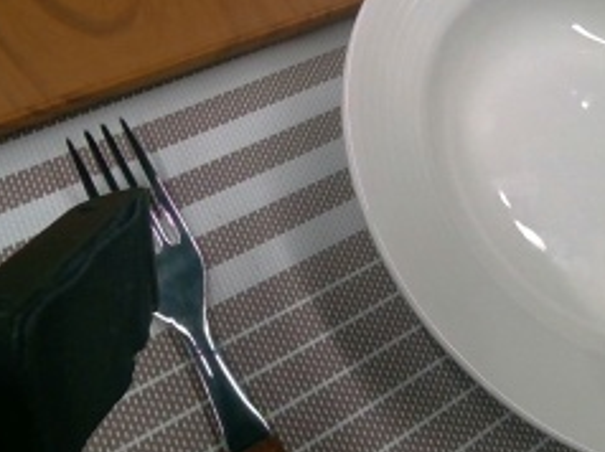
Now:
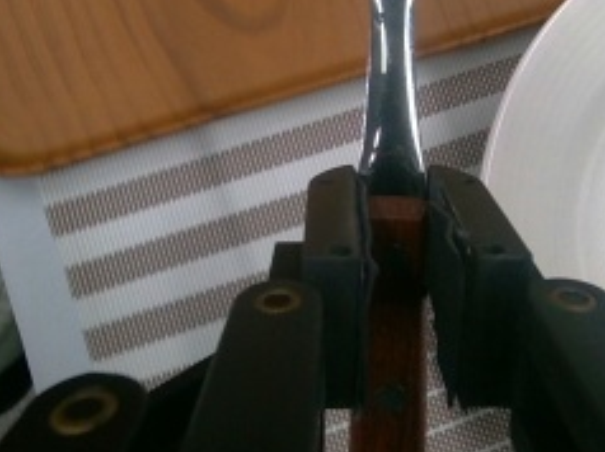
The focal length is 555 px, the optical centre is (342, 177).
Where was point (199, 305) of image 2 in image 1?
hidden
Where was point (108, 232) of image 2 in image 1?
out of view
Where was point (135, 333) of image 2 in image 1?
out of view
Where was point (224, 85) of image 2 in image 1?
[76, 81]
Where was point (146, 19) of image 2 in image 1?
out of view
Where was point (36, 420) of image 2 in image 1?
on the gripper
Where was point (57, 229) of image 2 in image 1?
out of view
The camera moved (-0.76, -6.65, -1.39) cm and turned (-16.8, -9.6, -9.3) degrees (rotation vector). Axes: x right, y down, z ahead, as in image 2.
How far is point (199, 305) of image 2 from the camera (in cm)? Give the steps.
Match in image 1: hidden, so can't triangulate
Depth ≈ 19.4 cm
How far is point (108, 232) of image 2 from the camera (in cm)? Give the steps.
Match in image 1: out of view, so can't triangulate
Depth ≈ 19.3 cm
